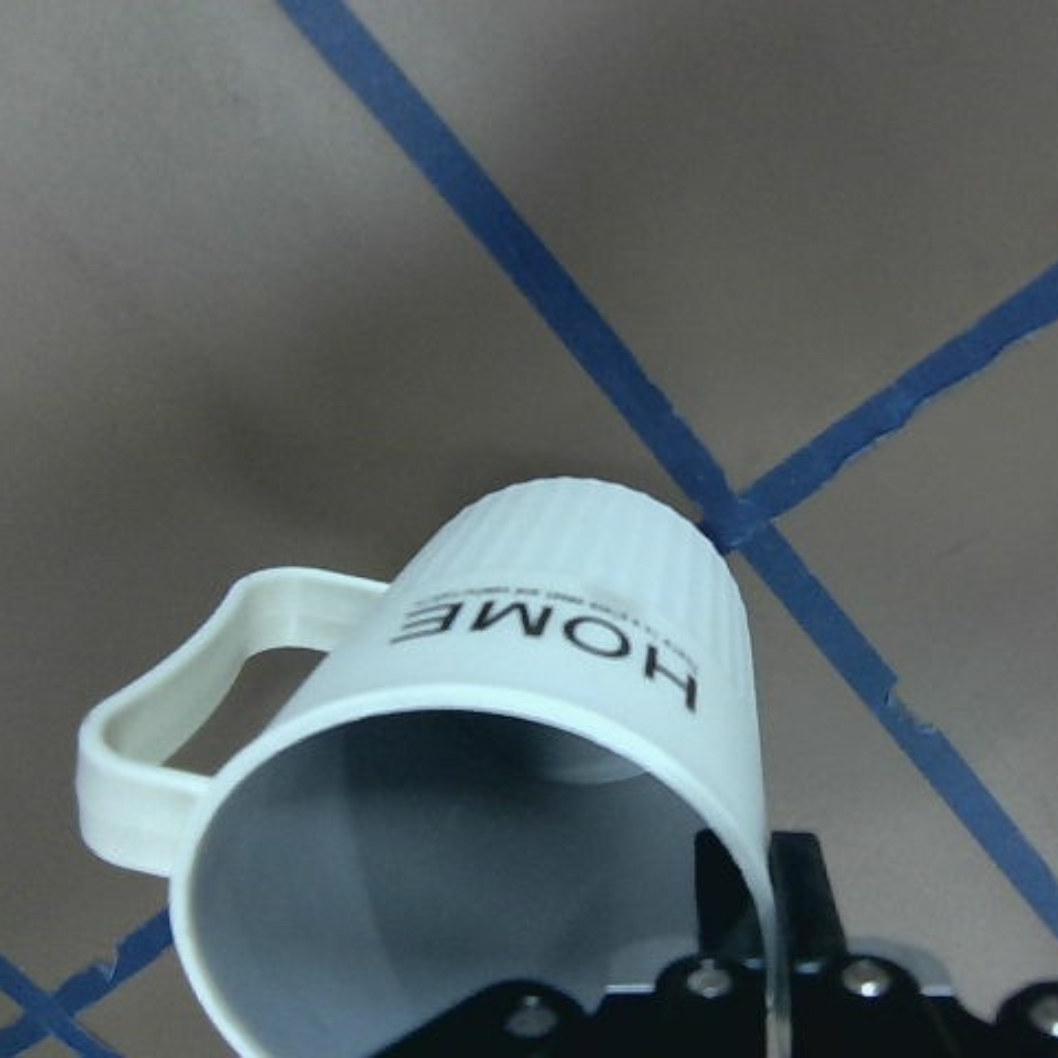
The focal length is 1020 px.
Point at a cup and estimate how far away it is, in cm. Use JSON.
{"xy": [470, 810], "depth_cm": 21.2}
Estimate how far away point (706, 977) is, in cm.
11.3
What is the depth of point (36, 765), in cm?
25.5
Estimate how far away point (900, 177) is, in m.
0.201
